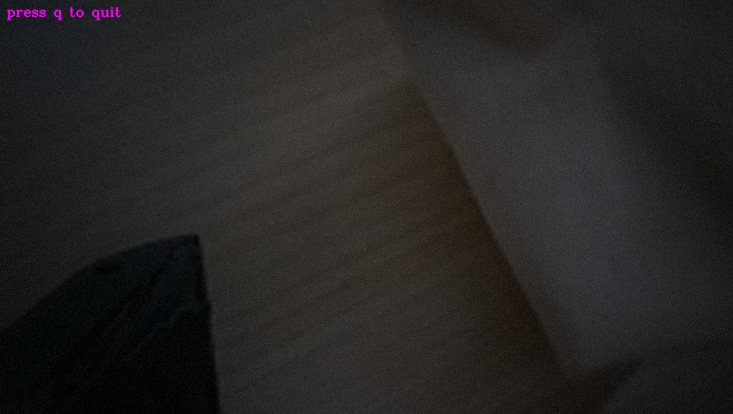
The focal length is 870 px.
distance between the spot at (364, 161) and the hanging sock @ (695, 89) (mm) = 82
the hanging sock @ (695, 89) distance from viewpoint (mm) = 99
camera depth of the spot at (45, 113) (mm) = 170
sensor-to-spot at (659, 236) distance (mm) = 107
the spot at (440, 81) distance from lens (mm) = 120
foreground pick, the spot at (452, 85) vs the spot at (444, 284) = spot at (452, 85)
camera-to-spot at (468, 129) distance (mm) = 118
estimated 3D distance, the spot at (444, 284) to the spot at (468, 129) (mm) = 42
